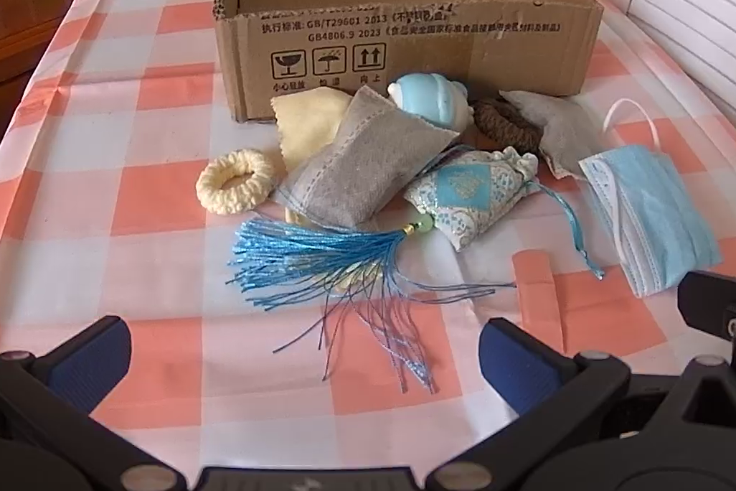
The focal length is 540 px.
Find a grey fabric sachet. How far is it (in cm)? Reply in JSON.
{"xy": [381, 145], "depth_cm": 27.3}
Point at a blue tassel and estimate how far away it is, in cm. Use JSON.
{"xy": [346, 268], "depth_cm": 25.8}
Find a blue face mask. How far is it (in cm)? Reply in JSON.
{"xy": [661, 232], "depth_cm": 23.5}
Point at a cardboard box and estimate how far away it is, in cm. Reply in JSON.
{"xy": [465, 19], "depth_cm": 29.9}
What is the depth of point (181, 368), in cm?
22.7
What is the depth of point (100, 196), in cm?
30.5
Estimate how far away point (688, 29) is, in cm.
43.3
